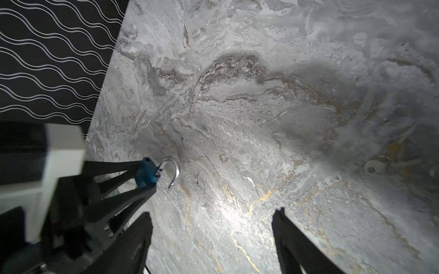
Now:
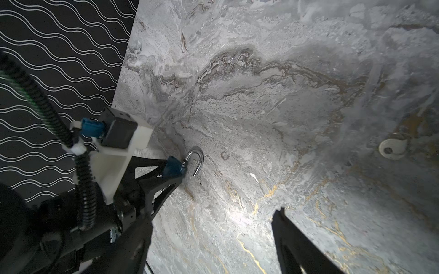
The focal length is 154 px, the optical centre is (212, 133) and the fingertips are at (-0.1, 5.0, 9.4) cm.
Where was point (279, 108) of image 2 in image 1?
[279, 119]
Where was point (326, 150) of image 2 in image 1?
[319, 164]
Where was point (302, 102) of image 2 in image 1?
[301, 117]
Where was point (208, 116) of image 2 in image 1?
[209, 117]
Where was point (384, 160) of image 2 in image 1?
[367, 177]
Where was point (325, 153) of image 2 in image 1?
[318, 166]
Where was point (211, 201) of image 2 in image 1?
[207, 200]
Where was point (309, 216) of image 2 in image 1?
[298, 220]
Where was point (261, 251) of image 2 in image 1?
[252, 248]
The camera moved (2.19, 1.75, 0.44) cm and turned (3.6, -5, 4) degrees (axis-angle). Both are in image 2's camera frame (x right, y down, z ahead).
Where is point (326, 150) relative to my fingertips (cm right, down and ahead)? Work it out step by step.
In image 1: (319, 164)
Lens distortion: small
With the camera's turn undone = (319, 164) rotated by (-3.6, 5, -4) degrees = (344, 168)
Disparity in x = 344 − 326 = 18 px
Pixels from centre = 344 − 212 = 132 px
Depth = (focal length × move right − pixels from centre × move ahead) / disparity = (154 × 2.19 − 132 × 0.44) / 18 = (337.26 − 58.08) / 18 = 279.18 / 18 = 15.5 cm
Right of the camera = (x − centre x) × depth / focal length = (326 − 212) × 15.5 / 154 = 11.5 cm
Down from the camera = (y − centre y) × depth / focal length = (150 − 133) × 15.5 / 154 = 1.7 cm
From the fingertips = (right, down, depth) − fingertips = (11.5, 1.7, 15.5) − (-0.1, 5.0, 9.4) = (11.6, -3.3, 6.1) cm
Would closing now pinch that exact spot? no
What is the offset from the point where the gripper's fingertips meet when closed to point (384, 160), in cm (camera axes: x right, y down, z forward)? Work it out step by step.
In image 1: (367, 177)
Lens distortion: small
With the camera's turn undone = (367, 177) rotated by (-3.6, 5, -4) degrees = (404, 180)
Disparity in x = 404 − 384 = 20 px
Pixels from centre = 404 − 212 = 192 px
Depth = (focal length × move right − pixels from centre × move ahead) / disparity = (154 × 2.19 − 192 × 0.44) / 20 = (337.26 − 84.48) / 20 = 252.78 / 20 = 12.6 cm
Right of the camera ≈ 14.2 cm
Down from the camera ≈ 2.1 cm
From the fingertips = (right, down, depth) − fingertips = (14.2, 2.1, 12.6) − (-0.1, 5.0, 9.4) = (14.3, -2.9, 3.2) cm
Would closing now pinch that exact spot? no
